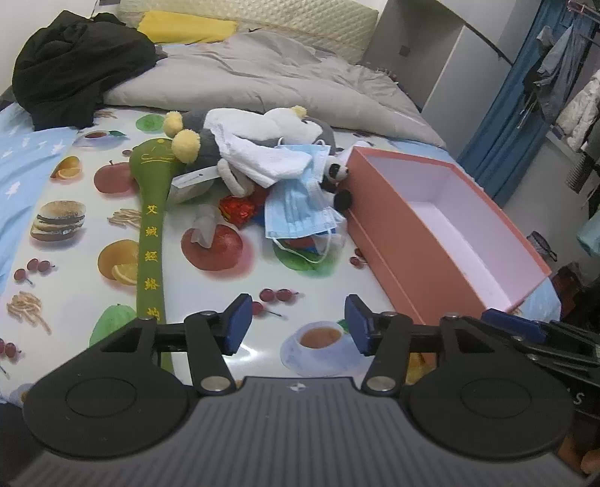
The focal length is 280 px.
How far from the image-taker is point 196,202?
0.42 m

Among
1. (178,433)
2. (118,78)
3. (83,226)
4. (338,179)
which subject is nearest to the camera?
(178,433)

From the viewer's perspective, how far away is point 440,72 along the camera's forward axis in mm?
1605

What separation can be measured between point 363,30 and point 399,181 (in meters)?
1.81

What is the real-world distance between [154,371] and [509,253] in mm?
622

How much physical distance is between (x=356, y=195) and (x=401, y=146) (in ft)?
1.77

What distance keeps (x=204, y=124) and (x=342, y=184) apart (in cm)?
25.8

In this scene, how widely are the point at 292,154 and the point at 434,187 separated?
0.39 m

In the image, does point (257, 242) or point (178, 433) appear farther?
point (257, 242)

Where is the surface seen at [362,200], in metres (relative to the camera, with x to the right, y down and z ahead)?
(0.100, -0.054, 0.438)

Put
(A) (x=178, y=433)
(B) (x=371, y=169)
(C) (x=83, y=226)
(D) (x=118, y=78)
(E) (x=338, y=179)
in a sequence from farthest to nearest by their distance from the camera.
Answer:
(D) (x=118, y=78) > (E) (x=338, y=179) > (B) (x=371, y=169) > (C) (x=83, y=226) > (A) (x=178, y=433)

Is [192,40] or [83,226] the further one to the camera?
[192,40]

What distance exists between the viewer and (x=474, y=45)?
1408 mm

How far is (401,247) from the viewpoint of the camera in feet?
1.21

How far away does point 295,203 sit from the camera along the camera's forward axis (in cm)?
38.6

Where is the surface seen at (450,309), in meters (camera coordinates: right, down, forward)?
(0.181, 0.089, 0.292)

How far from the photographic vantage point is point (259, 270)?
14.31 inches

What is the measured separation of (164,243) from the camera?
34.5 cm

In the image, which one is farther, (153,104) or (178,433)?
(153,104)

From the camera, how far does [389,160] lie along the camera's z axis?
1.633ft

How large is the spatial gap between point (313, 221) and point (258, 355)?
0.19 metres

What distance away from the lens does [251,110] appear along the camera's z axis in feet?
2.15

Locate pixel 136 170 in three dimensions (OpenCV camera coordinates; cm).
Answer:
(-25.1, -10.0, 37.5)
